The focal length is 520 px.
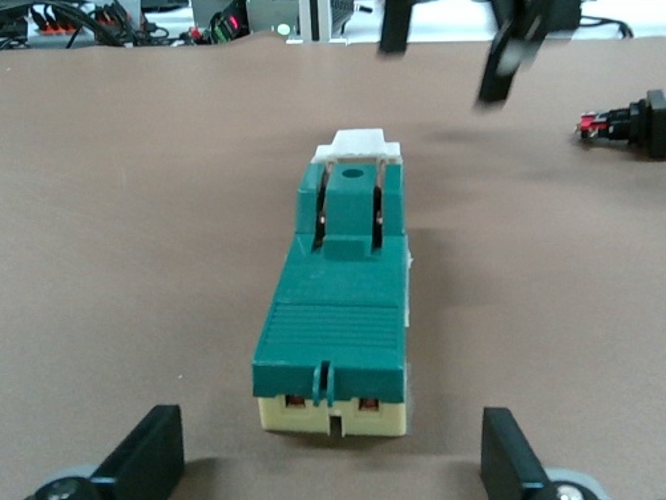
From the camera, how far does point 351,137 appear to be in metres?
0.249

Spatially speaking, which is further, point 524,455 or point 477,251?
point 477,251

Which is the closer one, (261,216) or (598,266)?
(598,266)

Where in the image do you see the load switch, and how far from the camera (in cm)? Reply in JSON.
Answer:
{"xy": [339, 305], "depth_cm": 16.4}

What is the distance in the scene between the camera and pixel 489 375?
0.176 metres

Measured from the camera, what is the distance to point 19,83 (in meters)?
0.571

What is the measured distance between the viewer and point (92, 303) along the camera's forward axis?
0.731ft

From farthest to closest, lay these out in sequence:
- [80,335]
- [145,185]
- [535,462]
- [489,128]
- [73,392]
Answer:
[489,128], [145,185], [80,335], [73,392], [535,462]

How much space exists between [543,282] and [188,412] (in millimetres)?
152

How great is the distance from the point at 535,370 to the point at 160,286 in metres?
0.159

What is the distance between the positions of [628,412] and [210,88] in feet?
1.533

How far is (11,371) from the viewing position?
0.626 ft

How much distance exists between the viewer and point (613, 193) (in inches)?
11.30

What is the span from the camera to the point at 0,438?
0.545ft

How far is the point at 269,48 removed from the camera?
2.208 feet

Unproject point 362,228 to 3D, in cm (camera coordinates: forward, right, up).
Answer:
(19.0, 1.1, 0.8)

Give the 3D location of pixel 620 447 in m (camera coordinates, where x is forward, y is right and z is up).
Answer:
(0.148, 0.086, -0.059)

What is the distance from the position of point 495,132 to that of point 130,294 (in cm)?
28.1
